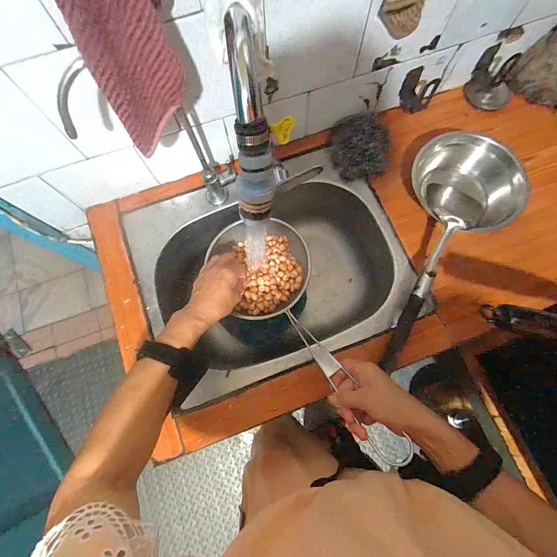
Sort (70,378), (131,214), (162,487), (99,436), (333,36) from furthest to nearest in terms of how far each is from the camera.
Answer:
1. (70,378)
2. (162,487)
3. (131,214)
4. (333,36)
5. (99,436)

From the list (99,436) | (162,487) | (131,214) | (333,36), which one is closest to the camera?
(99,436)

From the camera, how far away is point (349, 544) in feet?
0.749

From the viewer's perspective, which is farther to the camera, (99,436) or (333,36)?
(333,36)

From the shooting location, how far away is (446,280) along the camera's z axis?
0.516 m

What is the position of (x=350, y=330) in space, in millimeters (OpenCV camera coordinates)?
(123, 89, 507)

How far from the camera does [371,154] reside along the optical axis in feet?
1.814

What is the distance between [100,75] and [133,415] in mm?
331

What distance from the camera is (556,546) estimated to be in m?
0.262

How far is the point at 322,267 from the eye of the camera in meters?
0.707

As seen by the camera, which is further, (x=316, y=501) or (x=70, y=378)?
(x=70, y=378)

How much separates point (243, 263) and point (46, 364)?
1175mm

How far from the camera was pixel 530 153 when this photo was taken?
622 millimetres

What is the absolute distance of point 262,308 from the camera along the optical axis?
477 millimetres

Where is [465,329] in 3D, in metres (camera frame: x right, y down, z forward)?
(0.315, 0.086, 0.500)

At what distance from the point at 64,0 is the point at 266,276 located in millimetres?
364

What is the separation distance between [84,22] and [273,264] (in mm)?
345

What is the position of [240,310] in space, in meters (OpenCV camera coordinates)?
(-0.062, 0.052, 0.482)

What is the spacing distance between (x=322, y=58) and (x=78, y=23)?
0.343 metres

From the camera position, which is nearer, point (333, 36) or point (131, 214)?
point (333, 36)

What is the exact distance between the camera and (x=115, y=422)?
28.8cm

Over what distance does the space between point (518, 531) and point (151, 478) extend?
1.222m

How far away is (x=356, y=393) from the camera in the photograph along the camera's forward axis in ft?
1.176
